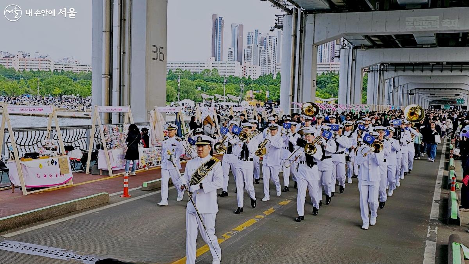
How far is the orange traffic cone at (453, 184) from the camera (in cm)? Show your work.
Endpoints: (453, 176), (453, 191)
Actual size ≈ 40.0 cm
Size in the image = 191 − 176 = 15 px
Focal length ≈ 440 px
Depth = focal length × actual size ÷ size in the image = 440 × 40.0 ÷ 15 = 1173.3 cm
